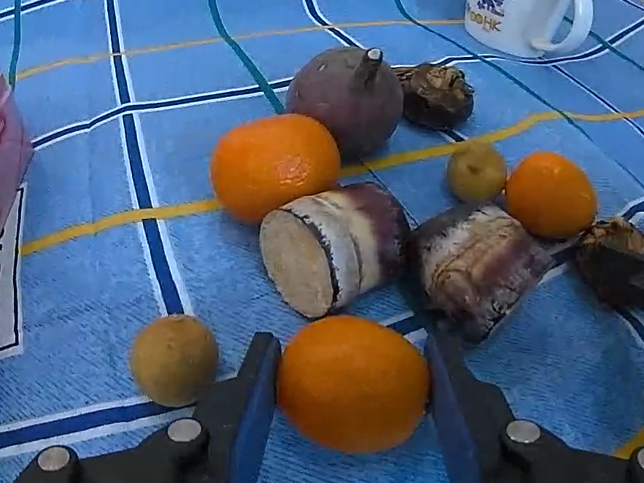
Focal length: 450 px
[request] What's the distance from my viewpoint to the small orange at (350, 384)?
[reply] 99 millimeters.
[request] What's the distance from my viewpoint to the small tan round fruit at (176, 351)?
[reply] 113 millimeters.
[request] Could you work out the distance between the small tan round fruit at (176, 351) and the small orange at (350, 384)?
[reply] 50 millimeters.
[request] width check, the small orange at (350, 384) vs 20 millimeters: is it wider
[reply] Yep.
